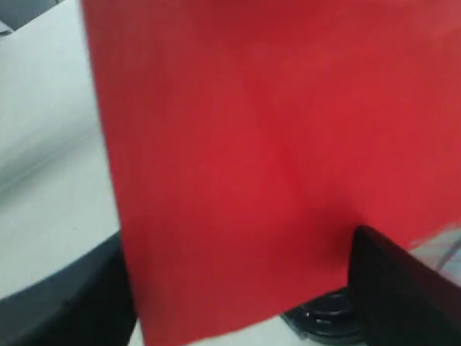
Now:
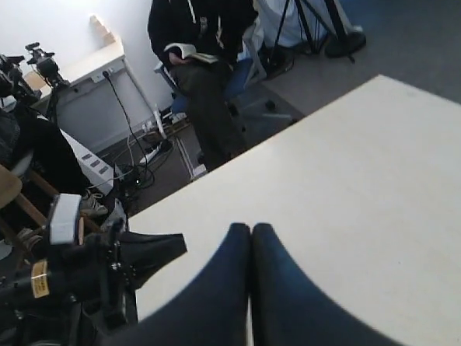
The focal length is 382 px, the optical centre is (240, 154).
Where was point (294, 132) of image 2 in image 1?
out of view
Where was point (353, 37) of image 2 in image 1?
out of view
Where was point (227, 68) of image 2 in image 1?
out of view
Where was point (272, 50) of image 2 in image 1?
out of view
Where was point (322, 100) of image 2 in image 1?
out of view
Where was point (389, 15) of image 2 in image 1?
out of view
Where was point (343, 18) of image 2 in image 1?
out of view
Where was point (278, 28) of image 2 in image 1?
out of view
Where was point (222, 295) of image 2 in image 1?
on the gripper
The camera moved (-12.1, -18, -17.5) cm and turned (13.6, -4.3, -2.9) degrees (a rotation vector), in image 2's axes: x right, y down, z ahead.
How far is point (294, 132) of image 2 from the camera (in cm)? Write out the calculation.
Match in image 1: out of view, so can't triangulate
Estimated depth ≈ 92.0 cm
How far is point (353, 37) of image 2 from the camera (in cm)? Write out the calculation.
Match in image 1: out of view, so can't triangulate
Estimated depth ≈ 291.2 cm
